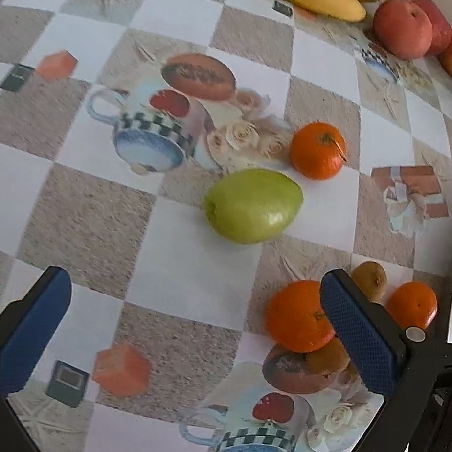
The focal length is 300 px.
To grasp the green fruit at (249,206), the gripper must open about 37 mm.
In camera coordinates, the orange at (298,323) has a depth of 128 mm.
